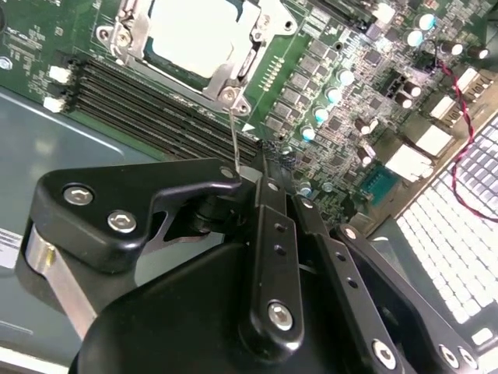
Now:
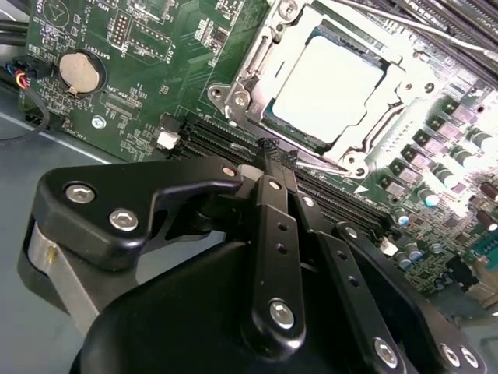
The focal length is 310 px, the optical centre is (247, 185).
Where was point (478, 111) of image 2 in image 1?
[337, 48]
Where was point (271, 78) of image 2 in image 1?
[144, 17]
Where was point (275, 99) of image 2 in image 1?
[152, 37]
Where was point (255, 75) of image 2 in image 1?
[131, 14]
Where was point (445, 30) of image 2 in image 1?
out of view
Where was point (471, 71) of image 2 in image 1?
[322, 10]
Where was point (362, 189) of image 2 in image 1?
[249, 127]
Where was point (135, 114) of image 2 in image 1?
[37, 56]
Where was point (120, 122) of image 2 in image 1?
[24, 63]
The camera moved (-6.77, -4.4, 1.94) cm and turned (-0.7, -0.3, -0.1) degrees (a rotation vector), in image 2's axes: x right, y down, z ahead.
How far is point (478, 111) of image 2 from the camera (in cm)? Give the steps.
Same point in image 1: (337, 48)
Lens distortion: small
Corrected for the turn = (337, 48) rotated by (0.7, 0.3, 0.1) degrees = (340, 43)
Parallax in x = 340 − 478 = -138 px
Pixels from centre = 340 − 247 = 93 px
Depth = (focal length × move right − pixels from centre × move ahead) / parallax = (310 × (-6.77) − 93 × 1.94) / (-138) = (-2098.7 − 180.42) / (-138) = -2279.12 / (-138) = 16.5 cm
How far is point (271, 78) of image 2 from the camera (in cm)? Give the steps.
Same point in image 1: (144, 17)
Lens distortion: small
Corrected for the turn = (144, 17) rotated by (0.7, 0.3, 0.1) degrees = (145, 12)
Parallax in x = 145 − 271 = -126 px
Pixels from centre = 145 − 247 = -102 px
Depth = (focal length × move right − pixels from centre × move ahead) / parallax = (310 × (-6.77) − (-102) × 1.94) / (-126) = (-2098.7 − (-197.88)) / (-126) = -1900.82 / (-126) = 15.1 cm
